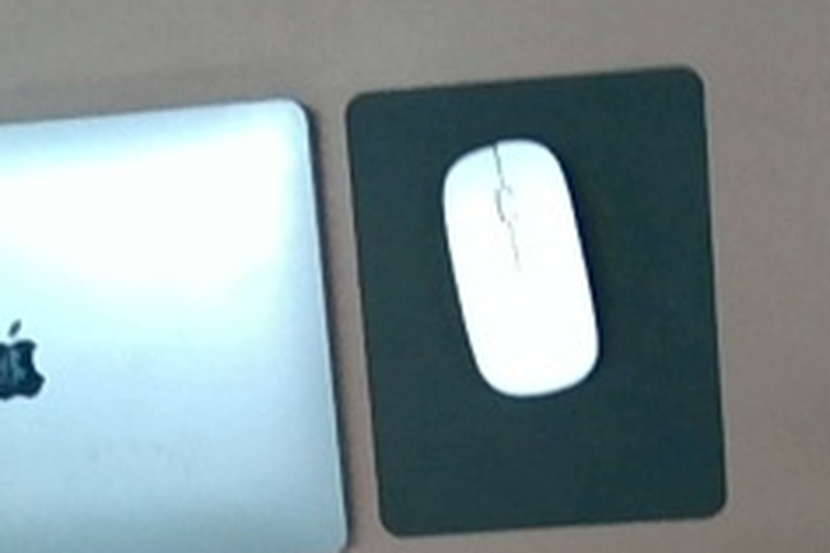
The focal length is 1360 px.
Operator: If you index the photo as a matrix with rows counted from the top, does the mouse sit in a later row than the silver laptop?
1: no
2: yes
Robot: 1: no
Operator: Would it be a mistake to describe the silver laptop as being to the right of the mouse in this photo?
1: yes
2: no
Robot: 1: yes
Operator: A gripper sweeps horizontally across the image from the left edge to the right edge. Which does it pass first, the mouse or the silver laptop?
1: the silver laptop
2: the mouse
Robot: 1: the silver laptop
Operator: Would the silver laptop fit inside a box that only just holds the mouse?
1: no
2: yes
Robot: 1: no
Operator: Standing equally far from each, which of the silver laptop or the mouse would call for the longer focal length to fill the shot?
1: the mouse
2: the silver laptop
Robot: 1: the mouse
